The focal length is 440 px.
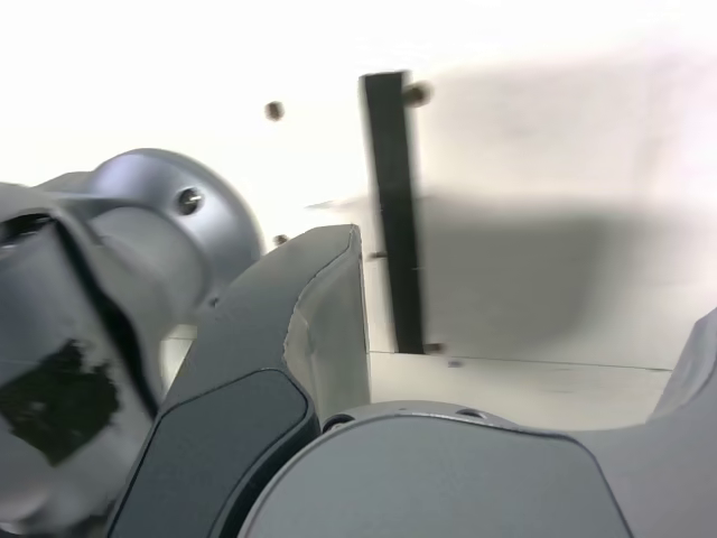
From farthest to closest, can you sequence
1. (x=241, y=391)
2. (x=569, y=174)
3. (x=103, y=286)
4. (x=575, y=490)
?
(x=569, y=174) → (x=103, y=286) → (x=241, y=391) → (x=575, y=490)

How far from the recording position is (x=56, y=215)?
13.9cm

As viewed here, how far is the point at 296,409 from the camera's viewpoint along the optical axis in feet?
0.22

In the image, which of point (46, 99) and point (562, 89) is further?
point (46, 99)

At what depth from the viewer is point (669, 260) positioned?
0.624ft

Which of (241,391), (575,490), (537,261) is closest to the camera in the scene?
(575,490)

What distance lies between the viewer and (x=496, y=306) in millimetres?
223

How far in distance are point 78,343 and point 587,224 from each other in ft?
0.68

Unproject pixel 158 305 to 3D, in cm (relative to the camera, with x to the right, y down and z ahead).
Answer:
(-8.7, 1.6, 19.2)

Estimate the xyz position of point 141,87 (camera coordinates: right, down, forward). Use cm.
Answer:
(-10.1, -8.6, 20.5)

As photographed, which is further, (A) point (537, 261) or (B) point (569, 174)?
(A) point (537, 261)

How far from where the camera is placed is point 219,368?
0.08 m

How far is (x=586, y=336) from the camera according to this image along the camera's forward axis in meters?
0.22

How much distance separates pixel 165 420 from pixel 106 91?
7.86 inches

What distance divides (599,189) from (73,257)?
0.20 meters

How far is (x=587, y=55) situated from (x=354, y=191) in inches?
4.20

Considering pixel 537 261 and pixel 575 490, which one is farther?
pixel 537 261

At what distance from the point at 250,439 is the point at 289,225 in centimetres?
16.9

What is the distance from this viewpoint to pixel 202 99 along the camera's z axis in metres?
0.20

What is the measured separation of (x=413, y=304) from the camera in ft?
0.77

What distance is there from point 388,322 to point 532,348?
0.255ft

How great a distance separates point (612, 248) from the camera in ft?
0.63

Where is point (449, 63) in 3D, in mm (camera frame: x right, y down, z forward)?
(37, -81, 170)
